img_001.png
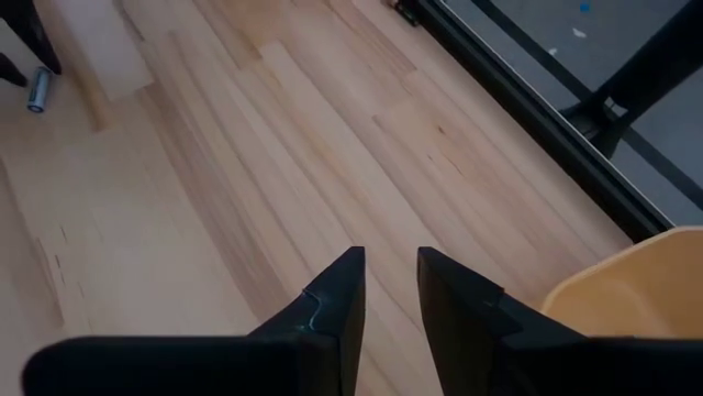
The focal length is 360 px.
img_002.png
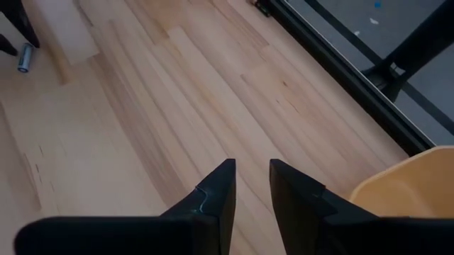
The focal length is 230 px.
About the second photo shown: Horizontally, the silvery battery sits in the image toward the left.
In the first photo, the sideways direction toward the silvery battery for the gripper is left.
